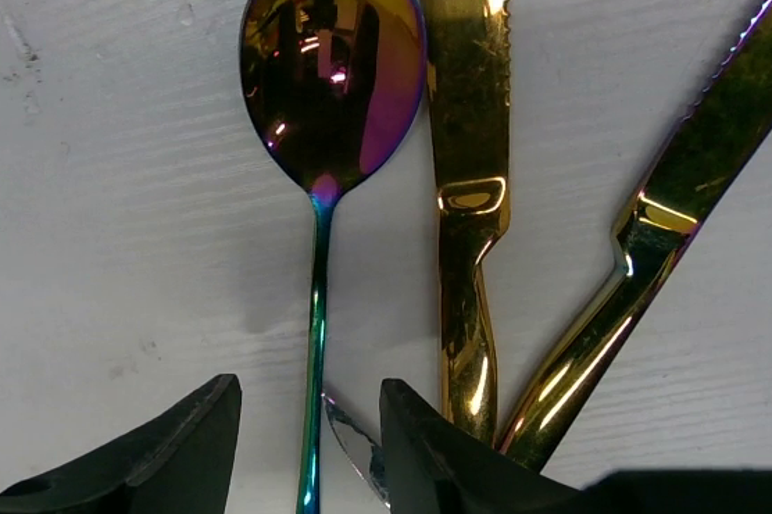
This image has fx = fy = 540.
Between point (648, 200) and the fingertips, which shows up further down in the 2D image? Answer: the fingertips
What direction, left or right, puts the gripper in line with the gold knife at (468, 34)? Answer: right
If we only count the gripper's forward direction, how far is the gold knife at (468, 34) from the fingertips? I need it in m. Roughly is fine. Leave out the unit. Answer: 0.04
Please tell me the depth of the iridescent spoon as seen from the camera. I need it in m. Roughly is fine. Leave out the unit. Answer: 0.12
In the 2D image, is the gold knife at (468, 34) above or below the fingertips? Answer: above
